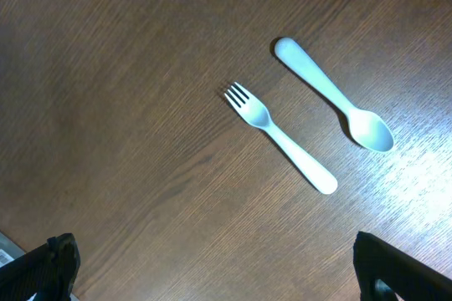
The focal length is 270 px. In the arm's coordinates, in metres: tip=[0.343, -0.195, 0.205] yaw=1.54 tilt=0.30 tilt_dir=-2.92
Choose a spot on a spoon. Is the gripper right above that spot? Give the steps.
Spoon: pixel (371, 132)
Where the gripper would land: (224, 154)
Gap right in the picture ≈ 0.154 m
Gap up in the picture ≈ 0.029 m
Picture right, in the arm's axes = (cos(yaw), sin(yaw)) = (cos(1.54), sin(1.54)) = (0.031, 1.000)
Picture up, in the arm's axes = (-sin(yaw), cos(yaw)) = (-1.000, 0.031)
Move = gap right · picture right + gap up · picture up = 0.154 · (0.031, 1.000) + 0.029 · (-1.000, 0.031) = (-0.024, 0.155) m
Goal = tip + move = (0.343, -0.195) + (-0.024, 0.155) = (0.319, -0.040) m
Distance to move = √((-0.024)² + 0.155²) = 0.157 m
Lined up (within 0.02 m)? 0.157 ≥ 0.02, so no
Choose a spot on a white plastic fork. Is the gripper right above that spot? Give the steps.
White plastic fork: pixel (246, 104)
Where the gripper would land: (224, 154)
Gap right in the picture ≈ 0.022 m
Gap up in the picture ≈ 0.057 m
Picture right, in the arm's axes = (cos(yaw), sin(yaw)) = (cos(1.54), sin(1.54)) = (0.031, 1.000)
Picture up, in the arm's axes = (-sin(yaw), cos(yaw)) = (-1.000, 0.031)
Move = gap right · picture right + gap up · picture up = 0.022 · (0.031, 1.000) + 0.057 · (-1.000, 0.031) = (-0.056, 0.024) m
Goal = tip + move = (0.343, -0.195) + (-0.056, 0.024) = (0.287, -0.171) m
Distance to move = √((-0.056)² + 0.024²) = 0.061 m
Lined up (within 0.02 m)? 0.061 ≥ 0.02, so no
